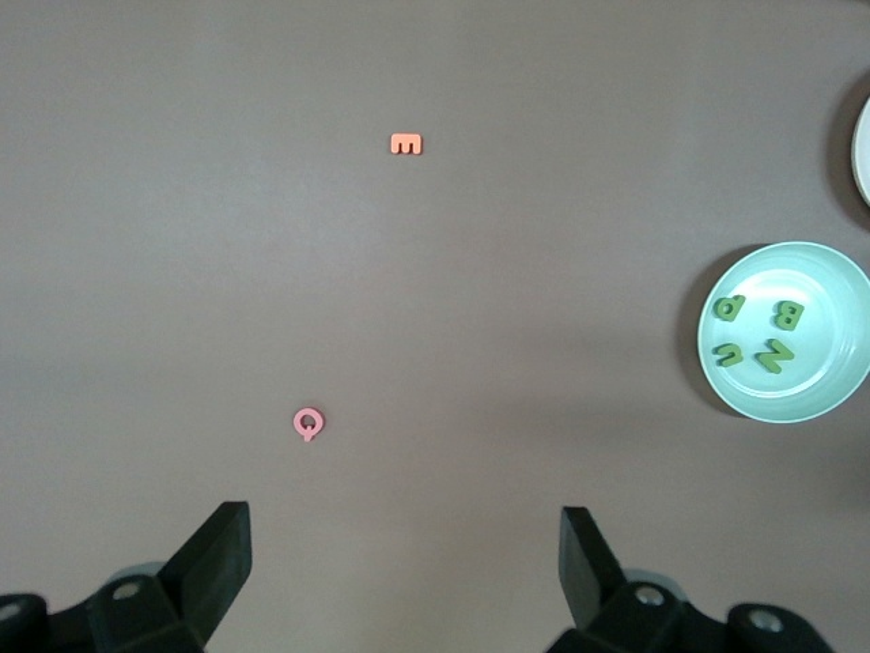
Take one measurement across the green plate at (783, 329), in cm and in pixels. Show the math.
Actual size ≈ 19.8 cm
Edge pixels: (783, 242), (783, 422)
Size in the image = 422 − 242 = 180 px
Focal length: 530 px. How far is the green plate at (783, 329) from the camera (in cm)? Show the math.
Distance from the camera = focal length × actual size ÷ size in the image = 530 × 19.8 ÷ 180 = 58.3 cm
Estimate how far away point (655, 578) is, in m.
0.628
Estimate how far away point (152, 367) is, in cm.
59.9
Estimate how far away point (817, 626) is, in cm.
63.4
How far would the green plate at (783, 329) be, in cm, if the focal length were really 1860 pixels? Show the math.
Distance from the camera = focal length × actual size ÷ size in the image = 1860 × 19.8 ÷ 180 = 204.6 cm
